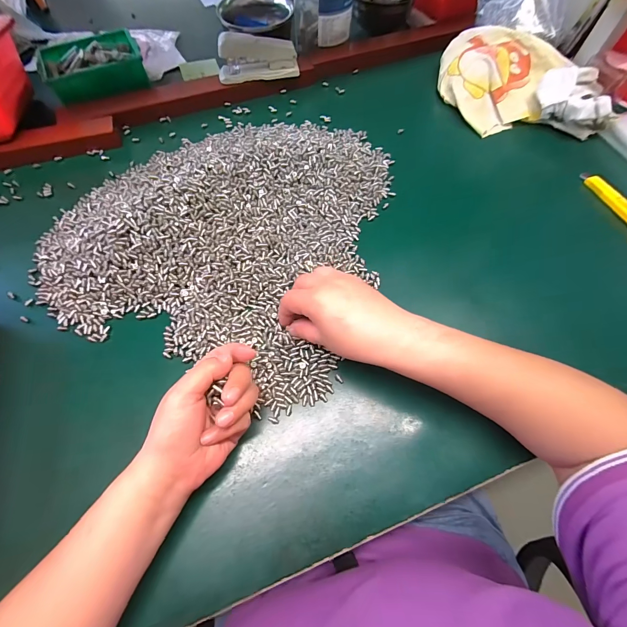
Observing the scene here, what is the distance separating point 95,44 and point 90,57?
1.35 inches

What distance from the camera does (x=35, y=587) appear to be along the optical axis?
0.203 meters

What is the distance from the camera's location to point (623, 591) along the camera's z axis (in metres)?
0.176

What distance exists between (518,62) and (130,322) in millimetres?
697

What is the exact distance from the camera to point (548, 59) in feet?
1.615

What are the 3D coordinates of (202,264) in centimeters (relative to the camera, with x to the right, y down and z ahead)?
(-12.8, -5.6, 36.0)

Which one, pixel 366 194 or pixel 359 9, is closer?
pixel 366 194

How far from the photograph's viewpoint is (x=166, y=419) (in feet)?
0.765

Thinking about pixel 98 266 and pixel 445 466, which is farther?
pixel 98 266

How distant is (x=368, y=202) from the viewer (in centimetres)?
41.8

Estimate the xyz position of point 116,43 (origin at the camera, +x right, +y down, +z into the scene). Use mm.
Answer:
(-331, -452, 523)

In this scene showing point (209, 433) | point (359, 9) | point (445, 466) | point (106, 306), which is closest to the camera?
point (209, 433)

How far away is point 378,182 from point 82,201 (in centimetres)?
40.0

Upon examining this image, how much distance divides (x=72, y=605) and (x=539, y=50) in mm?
841

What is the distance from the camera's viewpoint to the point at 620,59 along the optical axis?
1.594 ft

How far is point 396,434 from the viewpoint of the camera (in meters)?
0.292

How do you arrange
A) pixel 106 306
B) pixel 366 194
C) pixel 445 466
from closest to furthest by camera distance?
pixel 445 466
pixel 106 306
pixel 366 194

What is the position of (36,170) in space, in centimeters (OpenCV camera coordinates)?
(-40.2, -20.8, 45.3)

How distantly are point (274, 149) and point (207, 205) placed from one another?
0.121 m

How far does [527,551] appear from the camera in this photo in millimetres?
431

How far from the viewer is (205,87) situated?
0.512m

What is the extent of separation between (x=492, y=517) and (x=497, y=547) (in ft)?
0.162
